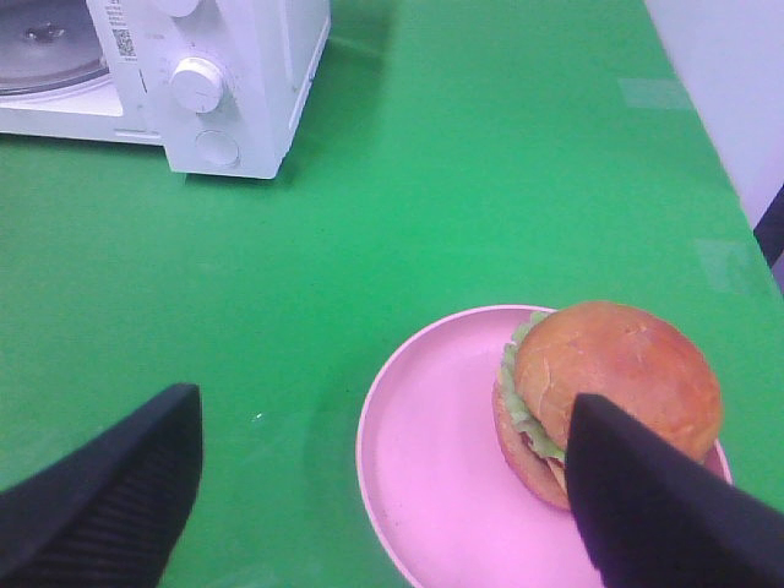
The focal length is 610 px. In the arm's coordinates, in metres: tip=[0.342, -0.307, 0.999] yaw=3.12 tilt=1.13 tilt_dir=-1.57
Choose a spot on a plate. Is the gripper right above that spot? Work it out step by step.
Plate: pixel (417, 466)
Spot straight below the gripper: below the picture
Error right in the picture ≈ 0.014 m
Error up in the picture ≈ 0.112 m
Picture right, in the arm's axes = (cos(yaw), sin(yaw)) = (cos(3.12), sin(3.12)) = (-1.000, 0.022)
Picture up, in the arm's axes = (-sin(yaw), cos(yaw)) = (-0.022, -1.000)
Move = error right × picture right + error up × picture up = 0.014 × (-1.000, 0.022) + 0.112 × (-0.022, -1.000) = (-0.016, -0.112) m
Target = tip + move = (0.342, -0.307) + (-0.016, -0.112) = (0.326, -0.419) m
Length of the move = √((-0.016)² + (-0.112)²) = 0.113 m
Lined up (within 0.02 m)? 0.113 ≥ 0.02, so no
